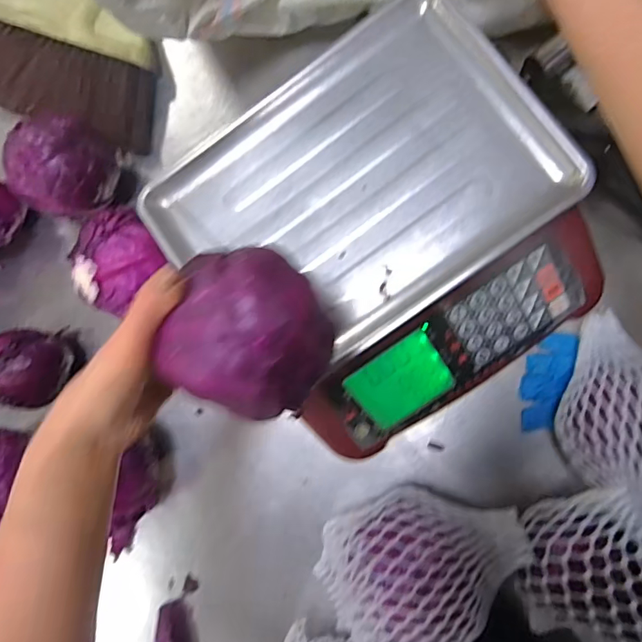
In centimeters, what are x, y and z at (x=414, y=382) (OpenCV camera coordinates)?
(9.1, 5.9, 45.8)

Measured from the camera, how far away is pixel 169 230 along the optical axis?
1.431ft

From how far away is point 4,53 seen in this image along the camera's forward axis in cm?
60.0

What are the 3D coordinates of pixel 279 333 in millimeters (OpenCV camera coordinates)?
(-23, 7, 270)

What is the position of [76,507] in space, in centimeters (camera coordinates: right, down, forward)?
(-14.6, 11.2, 30.0)

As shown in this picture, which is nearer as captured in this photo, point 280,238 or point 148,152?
point 280,238

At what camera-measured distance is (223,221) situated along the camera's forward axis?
0.442 meters

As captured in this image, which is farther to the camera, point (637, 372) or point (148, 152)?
point (148, 152)

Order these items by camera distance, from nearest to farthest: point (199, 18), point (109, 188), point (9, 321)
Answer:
point (199, 18), point (109, 188), point (9, 321)

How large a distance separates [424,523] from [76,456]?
282 mm

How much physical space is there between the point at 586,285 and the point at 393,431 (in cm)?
23.6

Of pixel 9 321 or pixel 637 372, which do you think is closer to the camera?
pixel 637 372

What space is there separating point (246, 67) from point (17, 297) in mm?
422

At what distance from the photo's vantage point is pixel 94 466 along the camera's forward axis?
30.4 cm

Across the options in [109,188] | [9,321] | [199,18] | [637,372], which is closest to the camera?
[637,372]

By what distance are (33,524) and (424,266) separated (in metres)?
0.322

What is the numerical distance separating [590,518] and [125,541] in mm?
483

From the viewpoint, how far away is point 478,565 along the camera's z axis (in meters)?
0.401

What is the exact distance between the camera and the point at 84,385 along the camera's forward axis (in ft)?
0.948

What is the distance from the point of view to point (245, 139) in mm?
447

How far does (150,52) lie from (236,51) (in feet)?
0.327

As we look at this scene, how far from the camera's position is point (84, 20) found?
58.2 cm

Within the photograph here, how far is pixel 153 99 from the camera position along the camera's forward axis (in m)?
0.585
